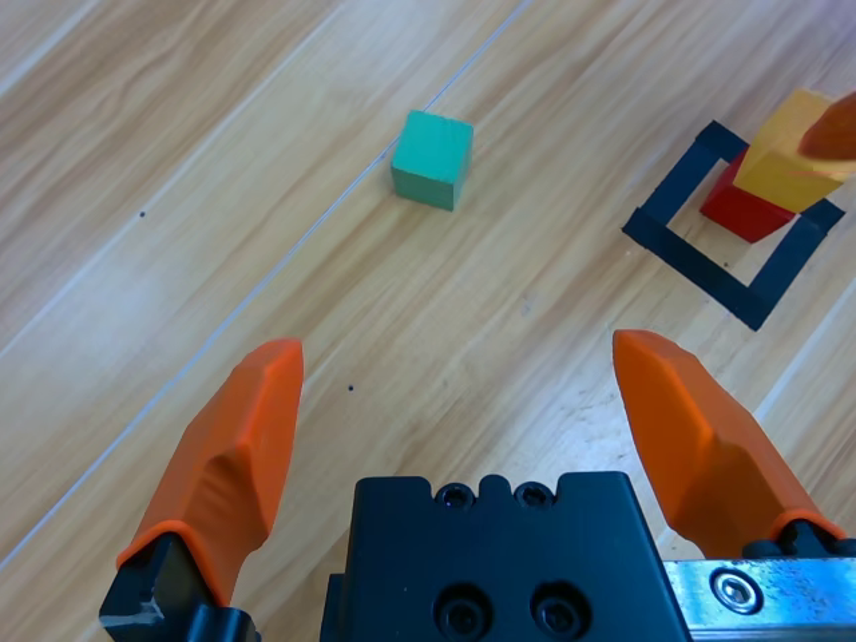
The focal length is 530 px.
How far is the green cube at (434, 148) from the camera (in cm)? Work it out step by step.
True span ≈ 5.2 cm
Opposite edges: (420, 200), (443, 118)
Span in pixels = √((443 - 420)² + (200 - 118)²) = 85 px
Depth = focal length × true span / span in pixels = 530 × 5.2 / 85 = 32.4 cm
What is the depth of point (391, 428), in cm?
32.1
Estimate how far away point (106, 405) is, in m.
0.331
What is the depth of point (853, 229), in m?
0.332
